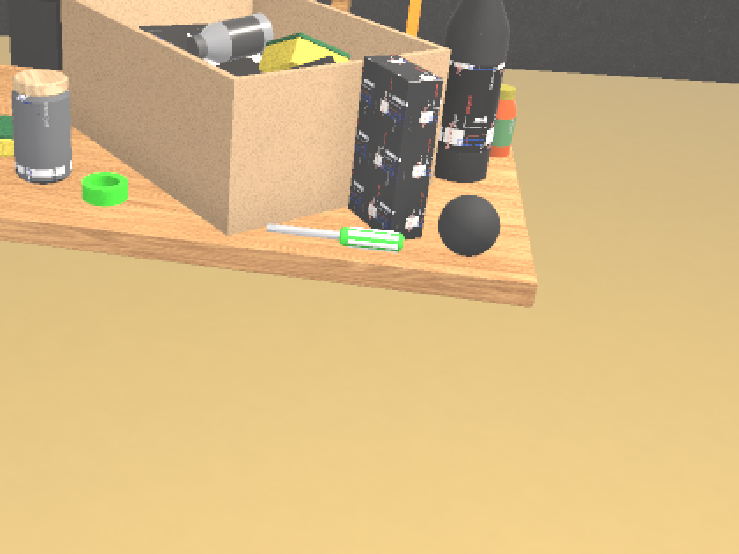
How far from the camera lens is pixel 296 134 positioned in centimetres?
102.5

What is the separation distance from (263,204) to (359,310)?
152.6cm

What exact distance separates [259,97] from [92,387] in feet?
4.344

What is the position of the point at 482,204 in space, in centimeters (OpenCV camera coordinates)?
(11.6, -7.4, 100.8)

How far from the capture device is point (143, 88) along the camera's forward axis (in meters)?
1.089

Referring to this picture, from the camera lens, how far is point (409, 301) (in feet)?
8.598

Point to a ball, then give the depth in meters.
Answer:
(468, 225), 0.998 meters

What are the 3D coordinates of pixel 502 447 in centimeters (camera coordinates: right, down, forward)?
(27.8, 35.9, 210.5)

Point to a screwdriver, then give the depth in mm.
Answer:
(349, 236), 1016 mm

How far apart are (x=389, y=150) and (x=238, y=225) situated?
0.584 feet

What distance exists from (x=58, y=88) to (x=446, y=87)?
17.43 inches

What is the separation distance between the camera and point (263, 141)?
0.999 metres

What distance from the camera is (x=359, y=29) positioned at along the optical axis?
122.4 centimetres

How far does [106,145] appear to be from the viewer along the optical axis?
3.922 ft

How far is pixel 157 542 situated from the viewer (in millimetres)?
1743

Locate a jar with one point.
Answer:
(41, 125)

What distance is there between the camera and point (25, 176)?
1.080 metres

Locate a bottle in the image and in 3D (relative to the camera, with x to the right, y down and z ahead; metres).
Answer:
(231, 39), at (-0.175, -0.301, 1.217)
